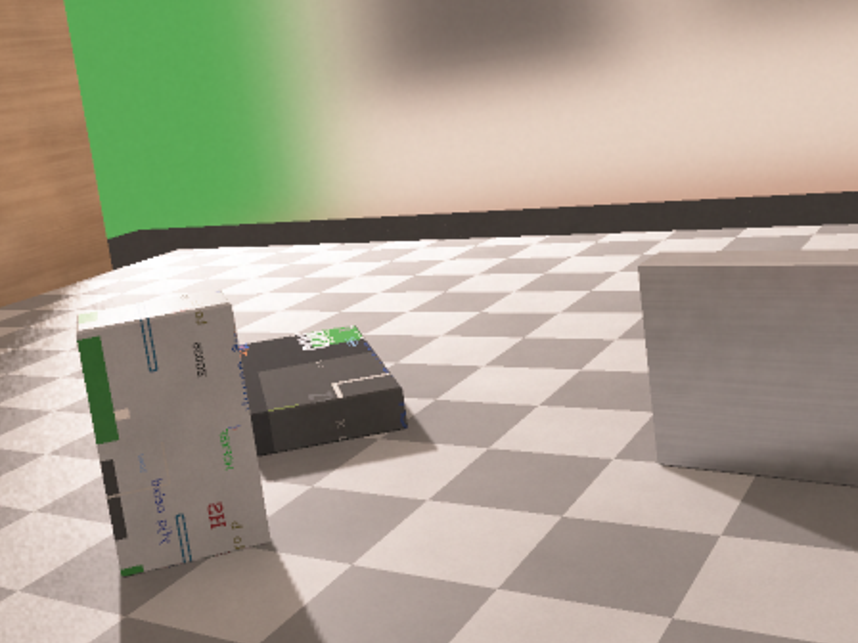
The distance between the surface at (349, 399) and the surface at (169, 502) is 9.8 cm.
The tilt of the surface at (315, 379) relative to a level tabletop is 0°.
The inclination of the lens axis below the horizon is 14°.
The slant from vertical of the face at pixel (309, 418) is 0°.
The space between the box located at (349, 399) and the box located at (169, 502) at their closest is 4.9 cm.
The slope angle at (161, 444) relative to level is 90°.
